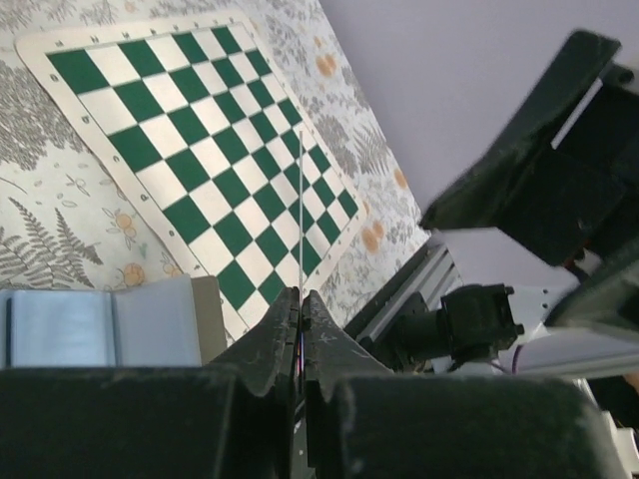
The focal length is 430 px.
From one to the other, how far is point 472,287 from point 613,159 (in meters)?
0.330

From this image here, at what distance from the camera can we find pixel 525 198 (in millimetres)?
227

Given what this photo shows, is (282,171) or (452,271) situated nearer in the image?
(282,171)

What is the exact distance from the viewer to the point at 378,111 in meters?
0.821

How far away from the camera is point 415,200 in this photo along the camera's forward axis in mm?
827

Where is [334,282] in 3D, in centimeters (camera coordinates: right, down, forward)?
(1.9, 5.3, 52.6)

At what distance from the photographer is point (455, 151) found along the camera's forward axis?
0.779 meters

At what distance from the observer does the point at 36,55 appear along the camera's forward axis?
1.050 ft

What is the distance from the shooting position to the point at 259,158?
488 mm

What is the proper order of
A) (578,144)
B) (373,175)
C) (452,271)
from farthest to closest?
1. (452,271)
2. (373,175)
3. (578,144)

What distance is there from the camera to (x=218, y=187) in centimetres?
42.4

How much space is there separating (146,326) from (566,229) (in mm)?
254

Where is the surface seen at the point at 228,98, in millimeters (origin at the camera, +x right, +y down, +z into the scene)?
(-104, -160, 484)

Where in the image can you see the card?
(301,231)

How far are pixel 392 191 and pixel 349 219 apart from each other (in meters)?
0.181

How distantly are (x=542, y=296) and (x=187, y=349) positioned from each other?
40.8 cm

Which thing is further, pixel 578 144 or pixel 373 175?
pixel 373 175

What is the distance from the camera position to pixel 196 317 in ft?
0.902
